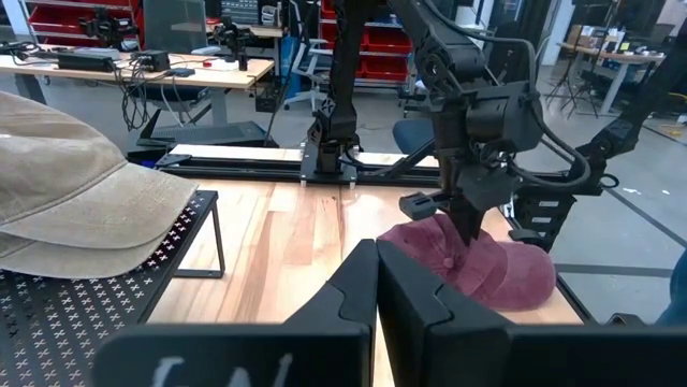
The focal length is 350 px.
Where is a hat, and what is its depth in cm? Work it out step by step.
Location: (501, 272)
Edges: (387, 232), (552, 290)
Span in the image = √((552 - 387)² + (290 - 232)²) = 175 px
Physical span ≈ 25.3 cm
Distance from the camera = focal length × physical span / span in the image = 350 × 25.3 / 175 = 50.6 cm
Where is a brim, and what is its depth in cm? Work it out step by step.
Location: (118, 215)
Edges: (89, 188), (119, 249)
Span in the image = √((119 - 89)² + (249 - 188)²) = 68 px
Physical span ≈ 6.2 cm
Distance from the camera = focal length × physical span / span in the image = 350 × 6.2 / 68 = 31.9 cm
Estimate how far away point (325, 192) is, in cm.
74.8
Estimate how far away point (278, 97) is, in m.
2.100
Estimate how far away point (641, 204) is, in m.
2.653
